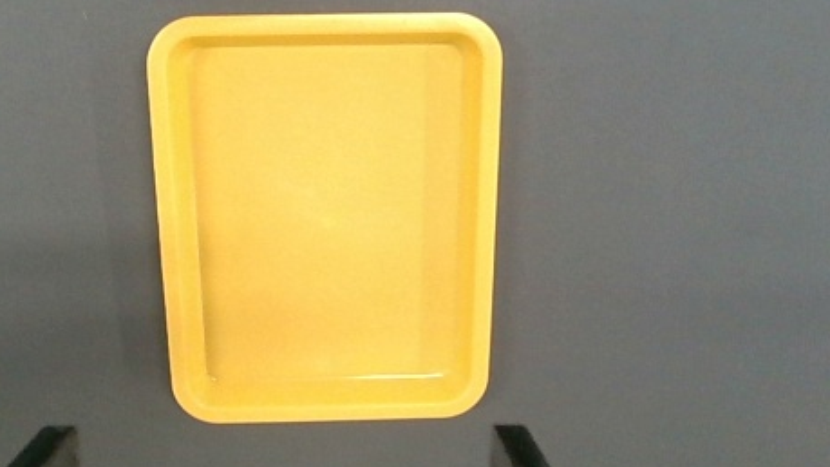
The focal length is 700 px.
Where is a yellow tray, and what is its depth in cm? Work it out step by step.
Position in the image: (326, 142)
Endpoints: (325, 15), (325, 419)
Apparent span = 419 − 15 = 404 px
Actual span ≈ 33.2 cm
Distance = focal length × actual span ÷ apparent span = 700 × 33.2 ÷ 404 = 57.5 cm
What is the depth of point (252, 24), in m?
0.513
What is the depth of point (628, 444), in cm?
63.0
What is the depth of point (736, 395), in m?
0.619
